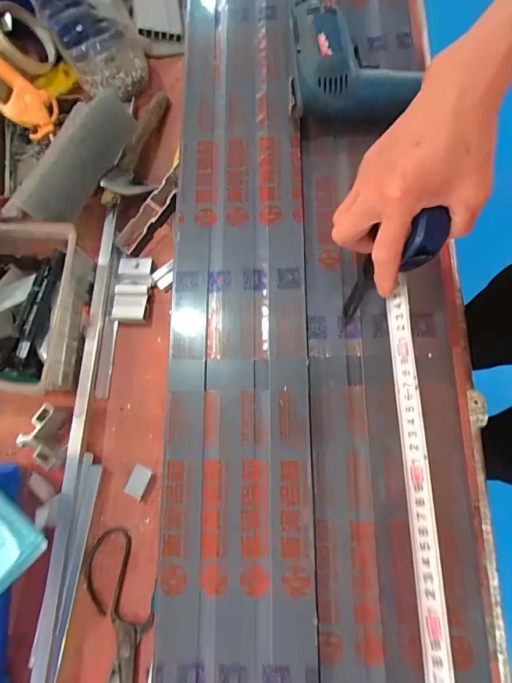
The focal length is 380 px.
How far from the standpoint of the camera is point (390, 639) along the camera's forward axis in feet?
1.055

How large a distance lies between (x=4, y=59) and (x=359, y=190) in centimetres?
53.6

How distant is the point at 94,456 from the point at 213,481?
6.84 inches

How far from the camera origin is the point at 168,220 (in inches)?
20.03

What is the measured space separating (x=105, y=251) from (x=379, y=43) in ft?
1.358

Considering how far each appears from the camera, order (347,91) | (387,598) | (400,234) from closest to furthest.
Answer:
(400,234), (387,598), (347,91)

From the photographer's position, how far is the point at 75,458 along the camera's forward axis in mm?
437

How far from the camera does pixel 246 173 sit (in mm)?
420

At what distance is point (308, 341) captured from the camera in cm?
38.3

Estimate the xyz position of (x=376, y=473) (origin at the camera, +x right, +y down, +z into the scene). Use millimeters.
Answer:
(110, 120, 347)

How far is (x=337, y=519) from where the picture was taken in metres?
0.338

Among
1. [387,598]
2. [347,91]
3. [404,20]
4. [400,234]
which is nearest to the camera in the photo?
[400,234]

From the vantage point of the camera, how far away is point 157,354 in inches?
18.58

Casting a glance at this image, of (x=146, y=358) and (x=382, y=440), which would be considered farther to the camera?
(x=146, y=358)

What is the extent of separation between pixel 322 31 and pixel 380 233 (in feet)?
0.823

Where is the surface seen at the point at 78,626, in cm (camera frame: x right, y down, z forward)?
(-19.2, 30.9, 41.4)

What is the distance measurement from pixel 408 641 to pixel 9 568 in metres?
0.326

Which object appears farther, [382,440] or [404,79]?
[404,79]

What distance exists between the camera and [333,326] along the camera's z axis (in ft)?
1.258

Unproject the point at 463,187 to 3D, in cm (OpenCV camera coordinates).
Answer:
(14.9, -11.1, 27.4)

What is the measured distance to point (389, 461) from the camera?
0.348 m

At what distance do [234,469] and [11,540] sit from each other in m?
0.181
